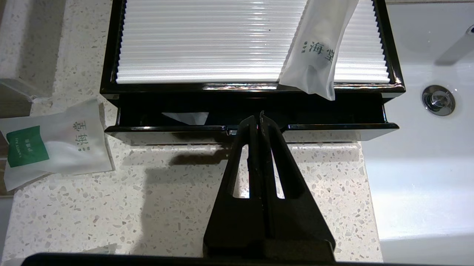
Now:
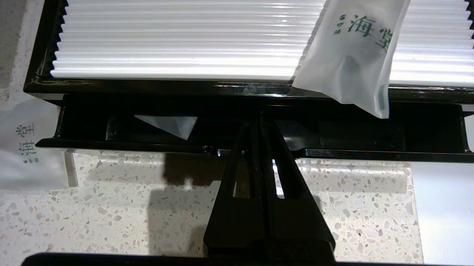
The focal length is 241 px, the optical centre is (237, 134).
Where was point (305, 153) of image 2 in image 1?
[288, 127]
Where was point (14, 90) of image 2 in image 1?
[57, 99]
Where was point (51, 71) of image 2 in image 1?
[116, 79]
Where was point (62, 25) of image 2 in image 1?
[120, 48]
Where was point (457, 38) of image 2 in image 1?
[374, 54]
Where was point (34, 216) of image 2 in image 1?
[81, 195]
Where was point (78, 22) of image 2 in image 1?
[131, 46]
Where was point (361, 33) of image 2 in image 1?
[316, 52]
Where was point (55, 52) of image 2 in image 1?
[118, 67]
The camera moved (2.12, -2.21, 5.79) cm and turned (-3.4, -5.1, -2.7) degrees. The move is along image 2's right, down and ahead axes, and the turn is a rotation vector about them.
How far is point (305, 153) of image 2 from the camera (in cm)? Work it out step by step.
Match in image 1: (288, 127)
Lens distortion: small
Without the rotation = (288, 127) rotated by (3.4, 5.1, 2.7) degrees = (312, 115)
Disparity in y = 115 - 153 = -38 px
Pixels from centre = 115 - 134 = -19 px
Depth = (focal length * move down - pixels from centre * move ahead) / disparity = (241 * (-2.21) - (-19) * 5.79) / (-38) = (-532.61 - (-110.01)) / (-38) = -422.6 / (-38) = 11.1 cm
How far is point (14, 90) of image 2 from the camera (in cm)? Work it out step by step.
Match in image 1: (57, 99)
Lens distortion: small
Without the rotation = (57, 99) rotated by (3.4, 5.1, 2.7) degrees = (89, 79)
Disparity in x = 89 - 14 = 75 px
Pixels from centre = 89 - 237 = -148 px
Depth = (focal length * move right - pixels from centre * move ahead) / disparity = (241 * 2.12 - (-148) * 5.79) / 75 = (510.92 - (-856.92)) / 75 = 1367.84 / 75 = 18.2 cm
